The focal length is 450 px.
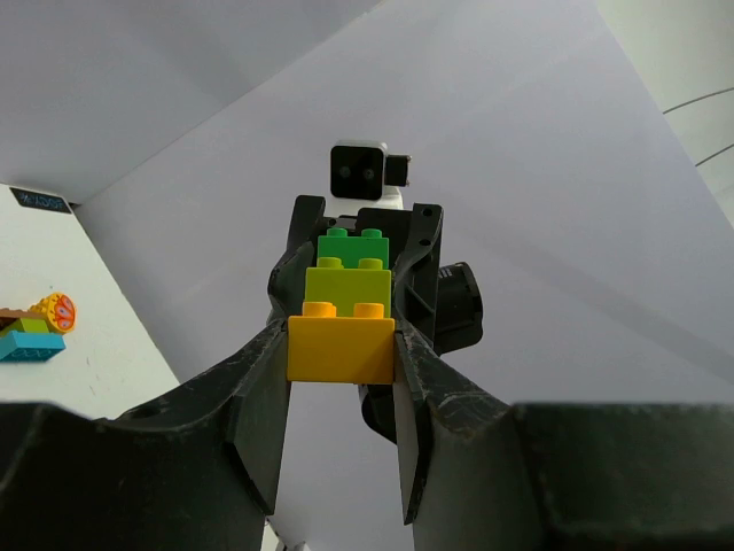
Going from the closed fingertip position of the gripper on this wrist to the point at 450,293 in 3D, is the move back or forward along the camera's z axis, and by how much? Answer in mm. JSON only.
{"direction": "forward", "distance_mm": 225}

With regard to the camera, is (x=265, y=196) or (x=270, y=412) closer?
(x=270, y=412)

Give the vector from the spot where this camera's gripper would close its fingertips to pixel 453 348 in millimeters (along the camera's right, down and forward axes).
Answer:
(90, 44, 251)

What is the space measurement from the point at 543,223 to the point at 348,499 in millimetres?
604

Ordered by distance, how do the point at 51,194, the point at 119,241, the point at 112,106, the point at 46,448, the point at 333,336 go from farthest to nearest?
1. the point at 119,241
2. the point at 51,194
3. the point at 112,106
4. the point at 333,336
5. the point at 46,448

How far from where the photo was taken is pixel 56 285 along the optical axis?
62.9 centimetres

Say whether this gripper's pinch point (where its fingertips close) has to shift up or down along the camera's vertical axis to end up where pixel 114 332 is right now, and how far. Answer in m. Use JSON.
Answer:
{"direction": "down", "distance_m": 0.064}

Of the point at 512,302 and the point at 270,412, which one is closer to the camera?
the point at 270,412

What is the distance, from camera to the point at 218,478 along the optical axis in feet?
0.226

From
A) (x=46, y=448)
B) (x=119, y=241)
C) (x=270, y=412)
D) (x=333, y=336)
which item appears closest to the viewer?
(x=46, y=448)

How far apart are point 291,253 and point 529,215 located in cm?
61.6

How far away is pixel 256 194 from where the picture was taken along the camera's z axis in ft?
2.646

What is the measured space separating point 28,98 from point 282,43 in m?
0.374

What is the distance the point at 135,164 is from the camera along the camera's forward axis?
2.647ft

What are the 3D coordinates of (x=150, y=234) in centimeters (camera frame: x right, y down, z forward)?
(-38.0, -8.3, 82.1)

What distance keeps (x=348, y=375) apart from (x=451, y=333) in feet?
0.862

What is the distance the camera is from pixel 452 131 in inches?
30.67

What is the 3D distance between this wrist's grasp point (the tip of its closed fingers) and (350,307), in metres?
0.010

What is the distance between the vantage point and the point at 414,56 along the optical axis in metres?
0.780

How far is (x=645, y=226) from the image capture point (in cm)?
76.0

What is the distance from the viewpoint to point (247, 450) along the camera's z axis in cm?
8.4

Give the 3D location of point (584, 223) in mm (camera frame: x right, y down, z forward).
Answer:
(387, -97, 767)

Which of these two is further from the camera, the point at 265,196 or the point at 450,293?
the point at 265,196

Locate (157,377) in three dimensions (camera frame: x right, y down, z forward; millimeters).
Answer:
(-324, 157, 723)

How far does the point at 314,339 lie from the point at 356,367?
16 mm

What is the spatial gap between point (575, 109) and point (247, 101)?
1.875ft

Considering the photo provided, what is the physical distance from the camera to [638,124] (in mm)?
756
